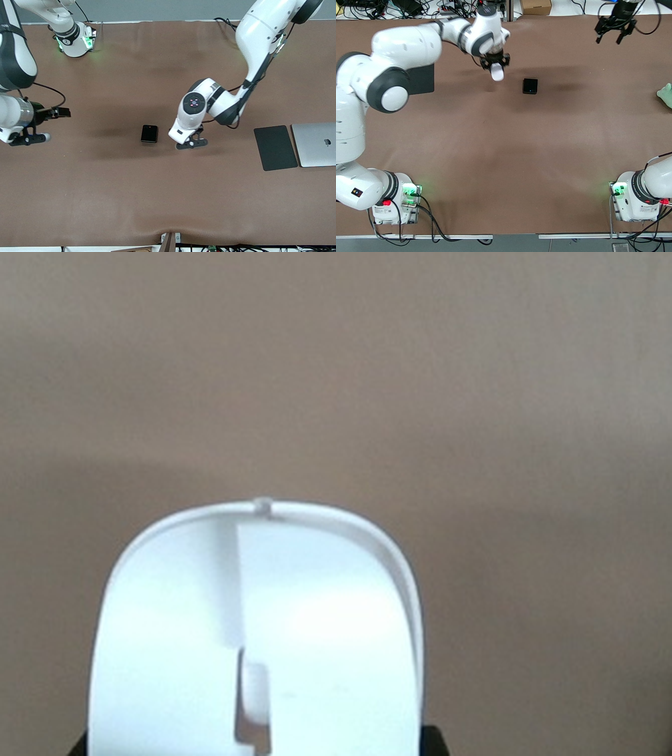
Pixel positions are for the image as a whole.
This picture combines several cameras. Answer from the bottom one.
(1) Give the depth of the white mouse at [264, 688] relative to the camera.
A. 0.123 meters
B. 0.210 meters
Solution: A
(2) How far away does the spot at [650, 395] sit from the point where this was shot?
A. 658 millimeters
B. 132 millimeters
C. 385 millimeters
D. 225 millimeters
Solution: D
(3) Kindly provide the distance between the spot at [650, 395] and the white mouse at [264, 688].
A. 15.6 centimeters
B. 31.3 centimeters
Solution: A
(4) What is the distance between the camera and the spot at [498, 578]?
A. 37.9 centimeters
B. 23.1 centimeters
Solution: B
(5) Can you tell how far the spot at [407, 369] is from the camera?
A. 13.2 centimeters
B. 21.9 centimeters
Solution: B
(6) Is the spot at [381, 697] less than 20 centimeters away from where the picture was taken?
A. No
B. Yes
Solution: B
